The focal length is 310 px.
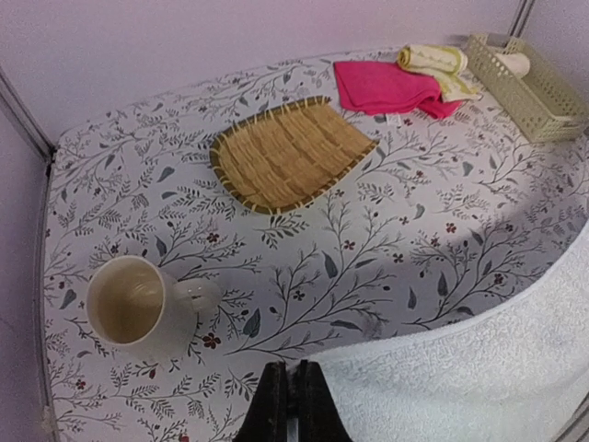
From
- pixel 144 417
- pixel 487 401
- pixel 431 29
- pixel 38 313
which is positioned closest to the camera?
pixel 487 401

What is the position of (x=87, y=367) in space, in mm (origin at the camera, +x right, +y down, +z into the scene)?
(-243, 180, 290)

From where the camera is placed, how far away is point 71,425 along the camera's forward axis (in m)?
0.250

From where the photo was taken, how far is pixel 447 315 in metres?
0.325

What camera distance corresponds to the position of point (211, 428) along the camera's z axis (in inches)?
10.49

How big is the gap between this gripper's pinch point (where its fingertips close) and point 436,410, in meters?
0.113

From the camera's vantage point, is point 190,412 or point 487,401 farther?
point 190,412

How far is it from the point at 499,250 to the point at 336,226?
0.233 m

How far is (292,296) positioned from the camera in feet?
1.119

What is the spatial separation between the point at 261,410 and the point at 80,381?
1.173 ft

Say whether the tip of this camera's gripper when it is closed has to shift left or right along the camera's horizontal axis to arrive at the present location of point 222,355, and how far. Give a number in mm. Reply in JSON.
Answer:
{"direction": "left", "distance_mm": 74}

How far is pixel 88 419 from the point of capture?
258 mm

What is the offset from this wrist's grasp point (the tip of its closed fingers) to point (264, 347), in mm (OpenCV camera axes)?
(-29, 87, 219)

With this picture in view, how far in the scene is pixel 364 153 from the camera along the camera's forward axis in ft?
1.317

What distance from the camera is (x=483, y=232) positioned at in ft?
1.242

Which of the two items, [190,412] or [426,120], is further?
[426,120]

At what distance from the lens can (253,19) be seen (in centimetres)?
47.4

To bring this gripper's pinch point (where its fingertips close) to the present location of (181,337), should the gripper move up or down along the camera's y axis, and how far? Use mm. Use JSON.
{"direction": "down", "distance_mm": 69}

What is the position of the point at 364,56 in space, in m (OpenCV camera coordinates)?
(0.153, -0.333, 0.585)

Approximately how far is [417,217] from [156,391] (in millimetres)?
380

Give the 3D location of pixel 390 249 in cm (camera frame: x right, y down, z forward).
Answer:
(12.1, 4.0, 36.9)

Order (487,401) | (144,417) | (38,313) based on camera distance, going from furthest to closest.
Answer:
(38,313) → (144,417) → (487,401)

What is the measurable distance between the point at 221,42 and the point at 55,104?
1.088ft

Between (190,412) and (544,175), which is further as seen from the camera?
(544,175)

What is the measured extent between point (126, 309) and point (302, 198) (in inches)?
9.59

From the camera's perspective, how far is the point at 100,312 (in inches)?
10.44

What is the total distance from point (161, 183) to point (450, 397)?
421 millimetres
